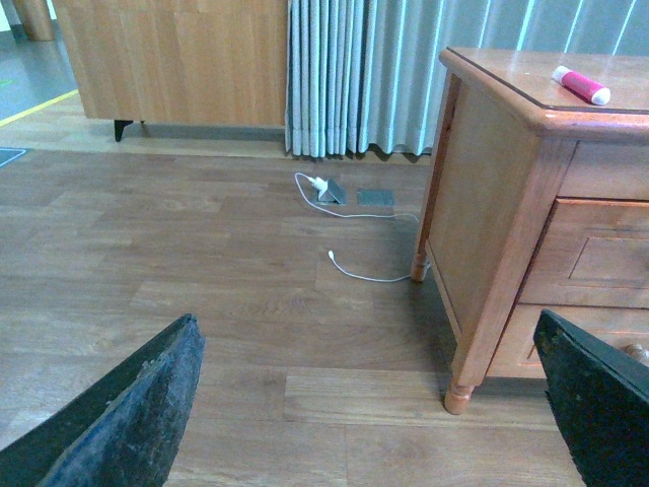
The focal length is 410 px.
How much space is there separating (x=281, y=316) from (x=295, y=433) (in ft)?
0.921

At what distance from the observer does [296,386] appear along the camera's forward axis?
28.36 inches

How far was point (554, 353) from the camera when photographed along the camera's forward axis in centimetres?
9.1

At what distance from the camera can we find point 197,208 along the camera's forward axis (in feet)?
4.048

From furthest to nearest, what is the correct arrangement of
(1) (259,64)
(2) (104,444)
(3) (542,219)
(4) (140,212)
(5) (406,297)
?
(1) (259,64)
(4) (140,212)
(5) (406,297)
(3) (542,219)
(2) (104,444)

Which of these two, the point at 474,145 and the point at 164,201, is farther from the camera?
the point at 164,201

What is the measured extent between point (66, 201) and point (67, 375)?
0.725 metres

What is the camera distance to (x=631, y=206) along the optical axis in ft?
1.424

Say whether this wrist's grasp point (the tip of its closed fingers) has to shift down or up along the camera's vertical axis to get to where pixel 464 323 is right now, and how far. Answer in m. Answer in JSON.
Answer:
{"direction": "down", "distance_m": 0.091}

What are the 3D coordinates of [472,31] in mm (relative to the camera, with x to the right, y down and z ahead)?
(507, -744, 1373)

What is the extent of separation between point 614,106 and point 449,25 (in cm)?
117.5

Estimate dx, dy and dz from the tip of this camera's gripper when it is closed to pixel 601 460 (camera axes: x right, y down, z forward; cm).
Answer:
(4.5, 1.9, -2.4)

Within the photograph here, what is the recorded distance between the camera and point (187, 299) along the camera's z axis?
0.905m

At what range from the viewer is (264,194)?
4.364 feet

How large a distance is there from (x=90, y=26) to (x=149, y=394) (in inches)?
70.31

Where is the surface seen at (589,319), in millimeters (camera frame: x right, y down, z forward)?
(351, 92, 529)

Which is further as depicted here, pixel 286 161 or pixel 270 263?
pixel 286 161

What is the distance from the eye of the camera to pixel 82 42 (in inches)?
58.06

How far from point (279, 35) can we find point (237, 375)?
1185 mm

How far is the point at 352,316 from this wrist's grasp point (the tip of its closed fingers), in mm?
792

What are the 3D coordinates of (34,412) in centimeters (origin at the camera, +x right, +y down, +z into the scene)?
(-48.0, 27.1, 66.5)

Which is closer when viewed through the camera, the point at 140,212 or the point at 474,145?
the point at 474,145

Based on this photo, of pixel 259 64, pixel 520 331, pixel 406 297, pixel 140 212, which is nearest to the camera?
pixel 520 331

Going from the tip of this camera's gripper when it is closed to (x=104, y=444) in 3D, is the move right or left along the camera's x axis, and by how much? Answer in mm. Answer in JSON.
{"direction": "left", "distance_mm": 45}

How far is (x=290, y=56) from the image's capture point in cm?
136.7

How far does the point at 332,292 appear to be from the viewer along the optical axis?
941 millimetres

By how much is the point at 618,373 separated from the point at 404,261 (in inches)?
38.95
